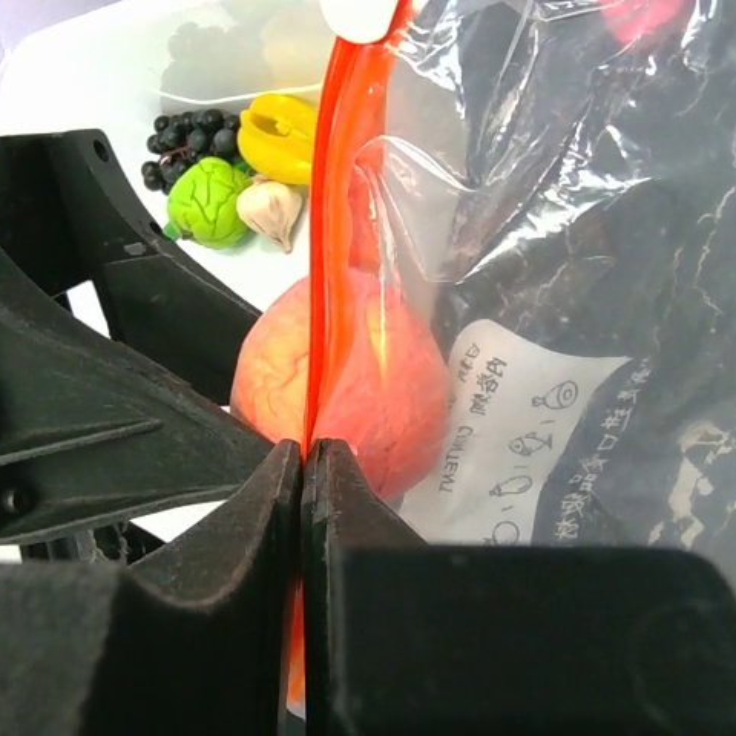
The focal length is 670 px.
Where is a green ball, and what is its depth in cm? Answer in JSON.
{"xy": [213, 183], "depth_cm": 50.9}
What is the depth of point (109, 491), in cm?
17.2
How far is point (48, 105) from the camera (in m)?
0.58
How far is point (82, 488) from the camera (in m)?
0.17
